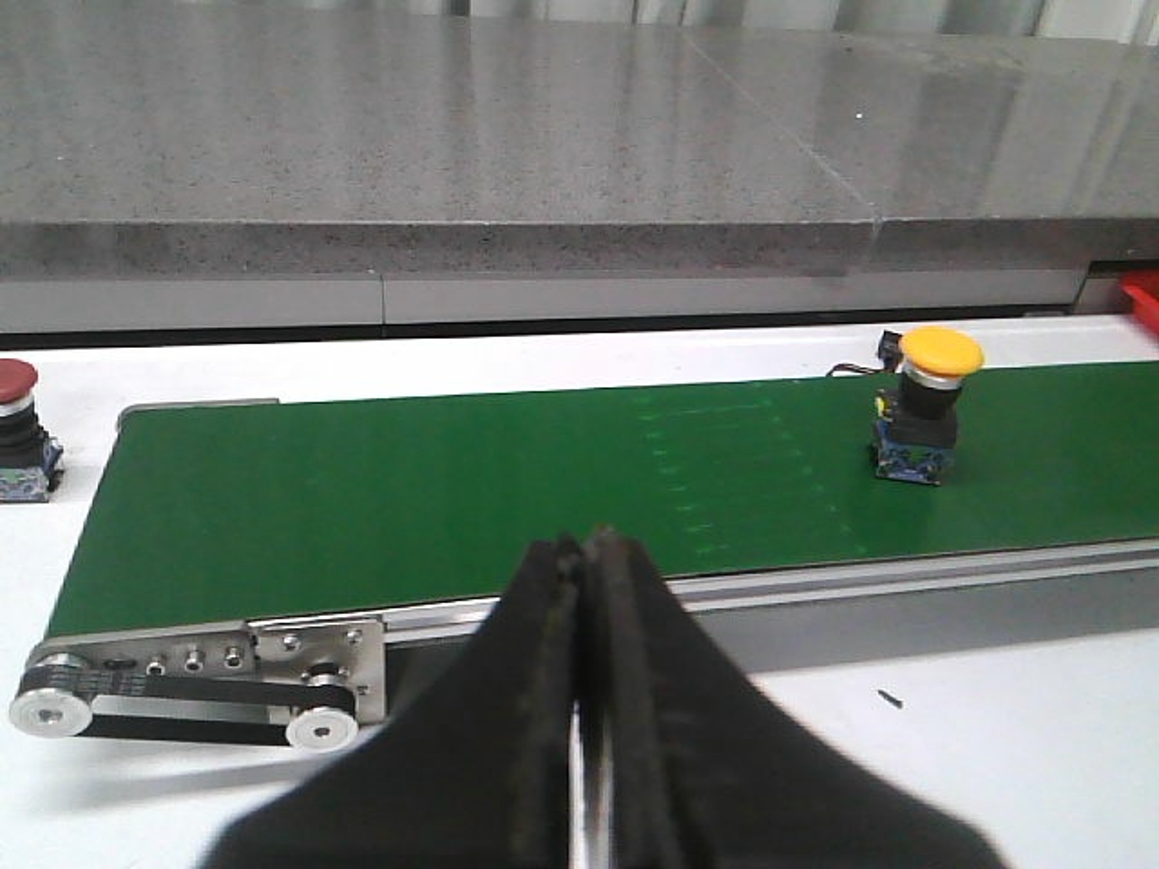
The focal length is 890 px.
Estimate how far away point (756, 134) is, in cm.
82.8
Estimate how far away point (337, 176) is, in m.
0.674
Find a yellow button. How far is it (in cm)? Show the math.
Pixel: (938, 352)
Opposite edges: (902, 351), (982, 351)
Apparent span = 982 - 902 = 80 px
Real span ≈ 3.9 cm
Depth = focal length * real span / apparent span = 890 * 3.9 / 80 = 43.4 cm
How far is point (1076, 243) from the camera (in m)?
0.732
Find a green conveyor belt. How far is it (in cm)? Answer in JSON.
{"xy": [256, 511], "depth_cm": 41.0}
